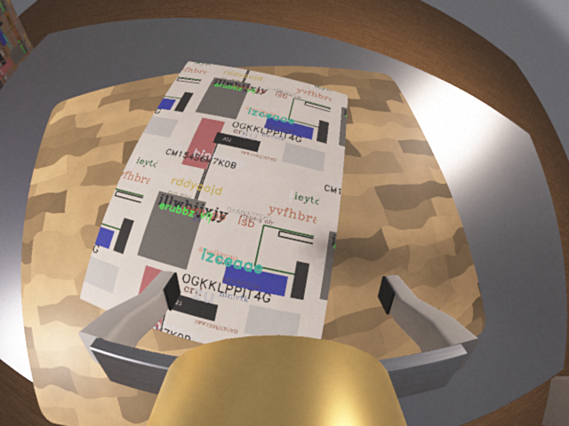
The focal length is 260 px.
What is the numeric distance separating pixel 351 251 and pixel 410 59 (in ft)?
7.589

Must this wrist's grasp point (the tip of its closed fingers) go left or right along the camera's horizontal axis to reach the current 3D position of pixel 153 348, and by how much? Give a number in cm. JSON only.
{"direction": "left", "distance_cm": 10.1}

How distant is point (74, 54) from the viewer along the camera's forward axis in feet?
0.859

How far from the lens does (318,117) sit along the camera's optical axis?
26.9cm

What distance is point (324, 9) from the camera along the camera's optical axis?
1854 mm

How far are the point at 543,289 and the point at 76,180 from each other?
25.85 inches

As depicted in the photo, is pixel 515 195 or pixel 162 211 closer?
pixel 162 211

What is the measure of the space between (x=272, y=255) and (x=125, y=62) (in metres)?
0.326

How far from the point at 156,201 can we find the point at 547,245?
59.7 centimetres

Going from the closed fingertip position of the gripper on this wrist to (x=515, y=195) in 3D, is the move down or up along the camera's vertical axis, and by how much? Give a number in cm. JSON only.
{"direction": "up", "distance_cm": 6.5}

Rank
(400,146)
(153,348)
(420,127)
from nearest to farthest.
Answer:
(153,348), (400,146), (420,127)

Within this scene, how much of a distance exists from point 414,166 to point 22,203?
455 millimetres

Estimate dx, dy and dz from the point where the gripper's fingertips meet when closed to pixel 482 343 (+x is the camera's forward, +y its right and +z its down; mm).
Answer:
(88, 232, 115)

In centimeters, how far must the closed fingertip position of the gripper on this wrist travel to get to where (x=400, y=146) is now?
24.0

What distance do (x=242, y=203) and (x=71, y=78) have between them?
332 mm

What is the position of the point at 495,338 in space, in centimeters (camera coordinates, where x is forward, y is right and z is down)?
(21.1, 25.9, 15.4)

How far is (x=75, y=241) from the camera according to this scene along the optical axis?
0.180 m

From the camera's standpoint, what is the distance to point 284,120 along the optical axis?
260mm

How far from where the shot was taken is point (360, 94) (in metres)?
0.298

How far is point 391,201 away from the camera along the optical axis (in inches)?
9.72

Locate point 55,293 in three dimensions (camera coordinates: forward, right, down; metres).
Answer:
(0.159, -0.209, 0.073)

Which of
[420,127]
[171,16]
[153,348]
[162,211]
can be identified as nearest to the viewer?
[153,348]

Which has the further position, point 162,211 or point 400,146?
point 400,146

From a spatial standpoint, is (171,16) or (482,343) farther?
(171,16)

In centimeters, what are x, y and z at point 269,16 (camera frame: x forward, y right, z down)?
(164.5, -11.9, -159.3)

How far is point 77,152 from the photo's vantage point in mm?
209

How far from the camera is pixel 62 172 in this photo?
0.650 feet
